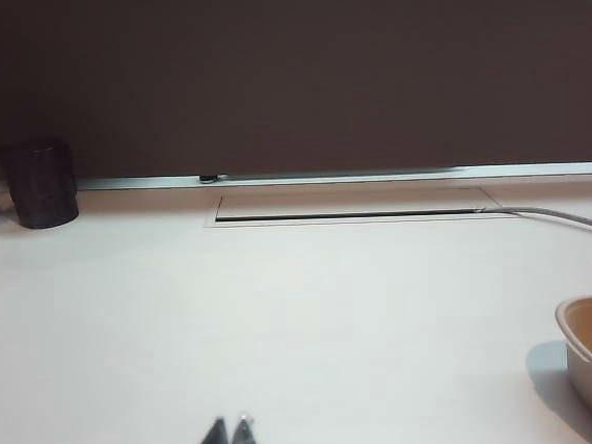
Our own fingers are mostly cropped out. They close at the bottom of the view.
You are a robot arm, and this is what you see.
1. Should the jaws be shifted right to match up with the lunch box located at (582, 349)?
Yes
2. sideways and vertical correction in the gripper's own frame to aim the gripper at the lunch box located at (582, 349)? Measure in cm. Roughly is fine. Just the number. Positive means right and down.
[19, 11]
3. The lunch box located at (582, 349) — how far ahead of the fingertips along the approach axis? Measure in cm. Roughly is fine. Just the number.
16
